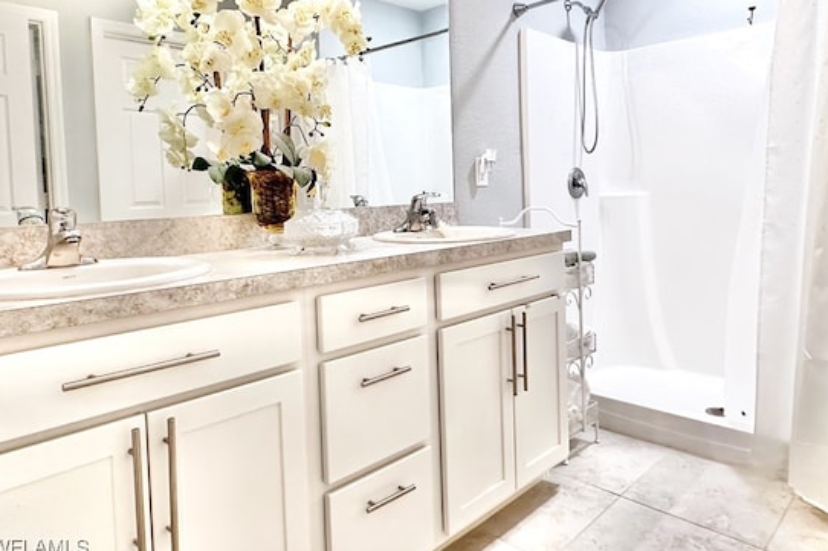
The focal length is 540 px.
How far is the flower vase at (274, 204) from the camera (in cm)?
143.5
